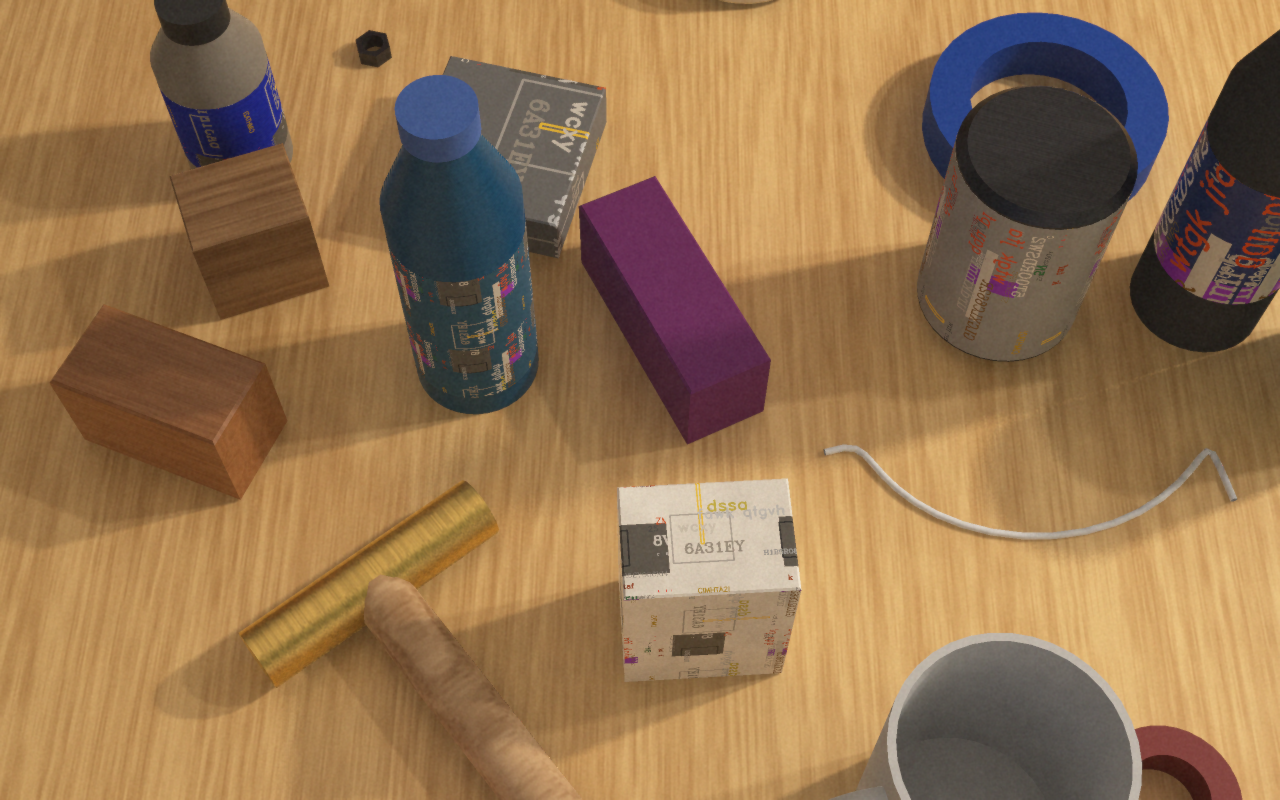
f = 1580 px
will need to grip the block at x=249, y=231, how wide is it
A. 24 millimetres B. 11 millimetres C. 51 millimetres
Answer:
C
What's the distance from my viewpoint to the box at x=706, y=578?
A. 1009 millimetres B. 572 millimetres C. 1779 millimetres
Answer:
B
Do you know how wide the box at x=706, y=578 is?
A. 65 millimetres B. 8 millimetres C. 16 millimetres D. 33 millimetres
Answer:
A
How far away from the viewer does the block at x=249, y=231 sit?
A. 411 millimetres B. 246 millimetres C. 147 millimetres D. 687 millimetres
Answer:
D
